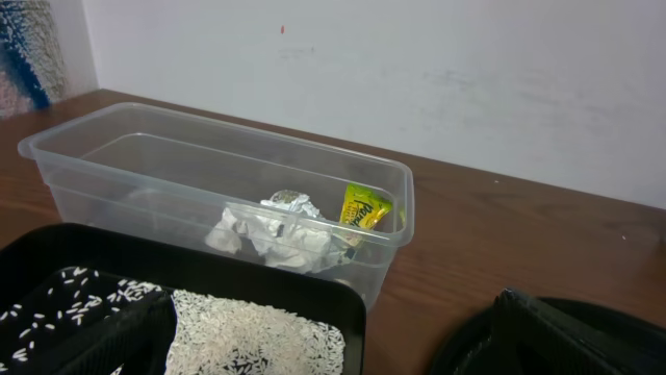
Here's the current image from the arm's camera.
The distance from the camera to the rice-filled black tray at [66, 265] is 28.5 centimeters.
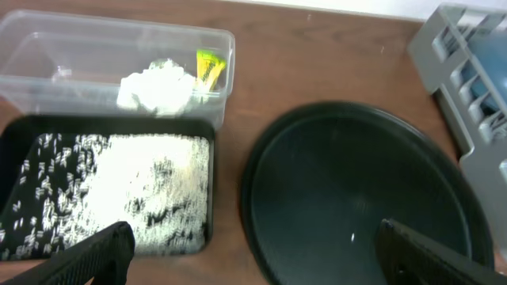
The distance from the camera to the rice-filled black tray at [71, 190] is 33.6 centimeters.
